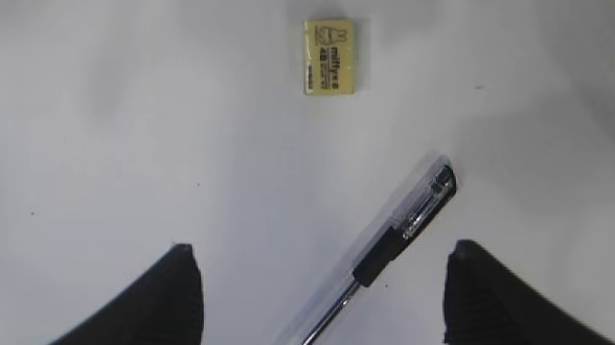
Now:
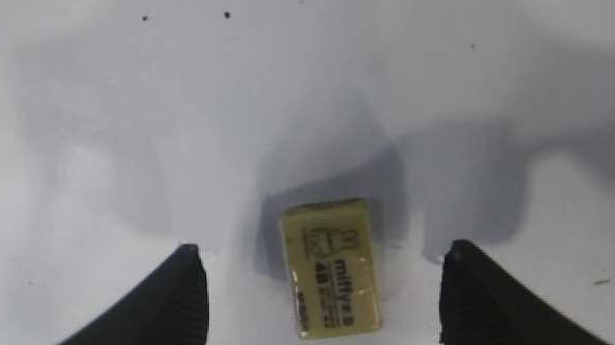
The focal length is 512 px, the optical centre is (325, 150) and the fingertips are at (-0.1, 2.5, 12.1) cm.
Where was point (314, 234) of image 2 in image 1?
[321, 30]
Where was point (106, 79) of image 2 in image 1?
out of view
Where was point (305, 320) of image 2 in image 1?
[311, 83]
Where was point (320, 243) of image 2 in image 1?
[324, 35]
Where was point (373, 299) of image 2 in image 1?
[351, 74]
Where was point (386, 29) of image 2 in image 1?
out of view
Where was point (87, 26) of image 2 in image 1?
out of view
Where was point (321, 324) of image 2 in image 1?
[319, 86]
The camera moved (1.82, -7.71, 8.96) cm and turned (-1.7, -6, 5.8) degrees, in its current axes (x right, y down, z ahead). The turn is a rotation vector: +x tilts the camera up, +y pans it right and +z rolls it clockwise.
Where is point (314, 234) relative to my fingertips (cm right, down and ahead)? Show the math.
In image 1: (321, 30)
Lens distortion: small
With the camera's turn undone = (321, 30) rotated by (1.7, 6, -5.8) degrees = (362, 12)
Parallax in y = 12 - 234 = -222 px
Pixels from centre = 12 - 150 = -138 px
Depth = (focal length * move down - pixels from centre * move ahead) / parallax = (512 * (-7.71) - (-138) * 8.96) / (-222) = (-3947.52 - (-1236.48)) / (-222) = -2711.04 / (-222) = 12.2 cm
Right of the camera = (x - centre x) * depth / focal length = (314 - 325) * 12.2 / 512 = -0.3 cm
Down from the camera = (y - centre y) * depth / focal length = (234 - 150) * 12.2 / 512 = 2.0 cm
Offset = (right, down, depth) - fingertips = (-0.3, 2.0, 12.2) - (-0.1, 2.5, 12.1) = (-0.2, -0.5, 0.1) cm
Between the fingers? yes
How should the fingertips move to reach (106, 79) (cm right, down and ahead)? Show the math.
In image 1: out of view, so can't triangulate
Depth by eye ≈ 13.1 cm
Right of the camera = (x - centre x) * depth / focal length = (106 - 325) * 13.1 / 512 = -5.6 cm
Down from the camera = (y - centre y) * depth / focal length = (79 - 150) * 13.1 / 512 = -1.8 cm
Offset = (right, down, depth) - fingertips = (-5.6, -1.8, 13.1) - (-0.1, 2.5, 12.1) = (-5.5, -4.3, 1.0) cm
Between the fingers? no
